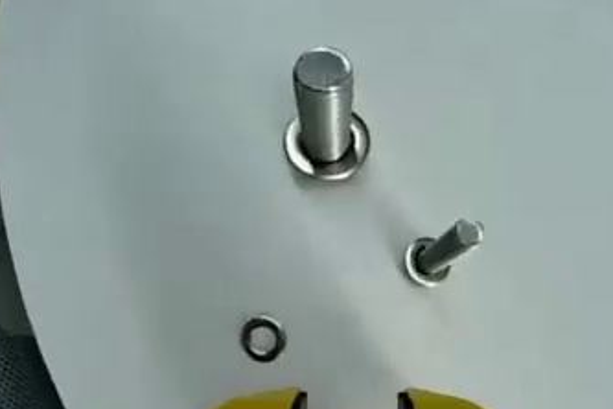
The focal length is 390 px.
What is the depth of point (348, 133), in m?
0.149
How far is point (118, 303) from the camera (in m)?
0.158
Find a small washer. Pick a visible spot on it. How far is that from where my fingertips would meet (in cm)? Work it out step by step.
Where the fingertips would meet: at (370, 381), depth ≈ 12.8 cm
Small washer: at (260, 323), depth ≈ 15.7 cm
Ahead = object depth - fingertip depth = 15.7 - 12.8 = 2.9 cm
Right of the fingertips ≈ -4.4 cm
Down from the fingertips ≈ -1.3 cm
Total distance = √(ahead² + right² + down²) = √(2.9² + (-4.4)² + (-1.3)²) = 5.4 cm
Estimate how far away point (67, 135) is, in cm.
18.1
